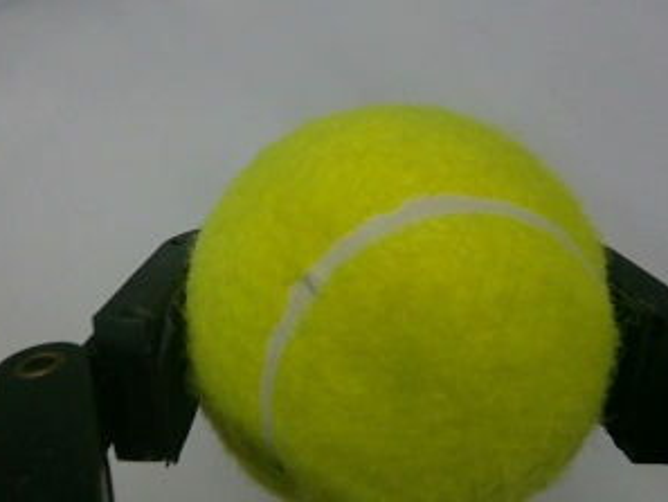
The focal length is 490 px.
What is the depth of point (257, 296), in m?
0.060
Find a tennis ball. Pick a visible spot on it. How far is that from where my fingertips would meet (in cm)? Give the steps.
Where the fingertips would meet: pixel (377, 260), depth: about 11.2 cm
Tennis ball: pixel (403, 336), depth: about 5.6 cm
Ahead = object depth - fingertip depth = 5.6 - 11.2 = -5.6 cm
Right of the fingertips: about -0.1 cm
Down from the fingertips: about 0.5 cm
Straight-line distance = sqrt(ahead^2 + right^2 + down^2) = sqrt((-5.6)^2 + (-0.1)^2 + 0.5^2) = 5.6 cm
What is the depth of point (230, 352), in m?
0.062
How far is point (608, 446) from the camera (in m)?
0.162
